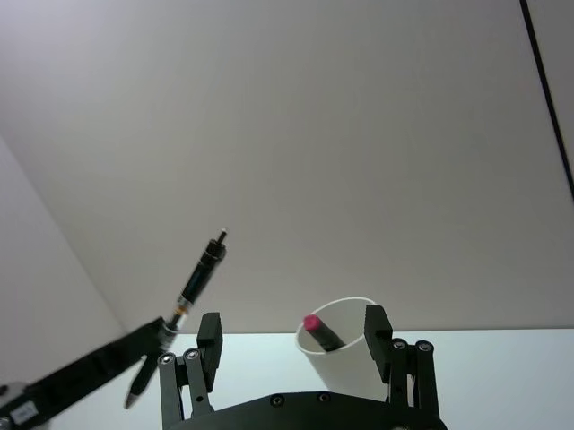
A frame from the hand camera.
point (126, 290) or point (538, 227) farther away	Point (126, 290)
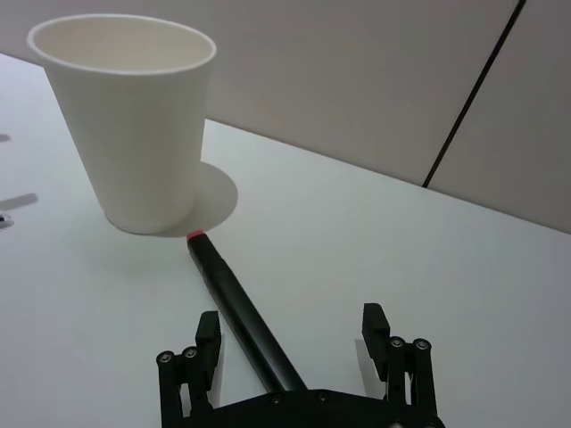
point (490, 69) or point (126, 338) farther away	Point (490, 69)
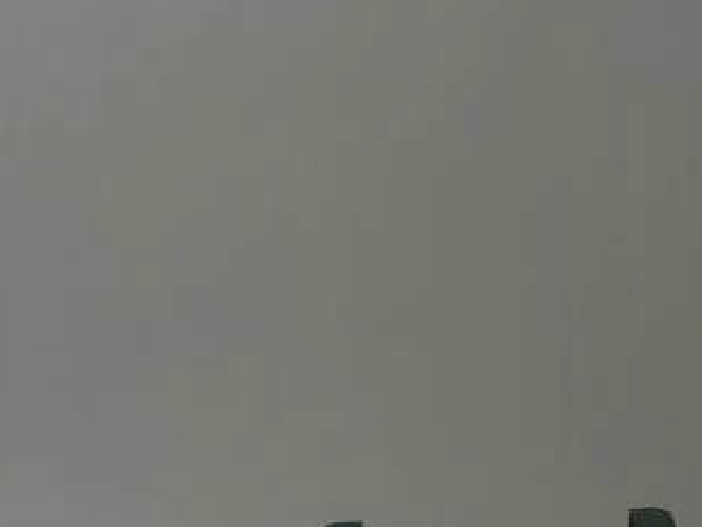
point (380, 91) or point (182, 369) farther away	Point (182, 369)
